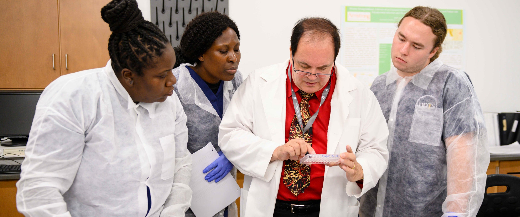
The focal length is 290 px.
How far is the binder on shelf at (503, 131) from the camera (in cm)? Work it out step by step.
Opposite edges: (502, 112), (504, 145)
Physical span ≈ 30.6 cm
Apparent span = √((504 − 502)² + (145 − 112)²) = 33 px
Distance = focal length × physical span ÷ apparent span = 290 × 30.6 ÷ 33 = 268.9 cm
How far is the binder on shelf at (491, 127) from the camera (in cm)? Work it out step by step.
Opposite edges: (490, 112), (493, 146)
Physical span ≈ 32.4 cm
Apparent span = √((493 − 490)² + (146 − 112)²) = 34 px
Distance = focal length × physical span ÷ apparent span = 290 × 32.4 ÷ 34 = 276.4 cm
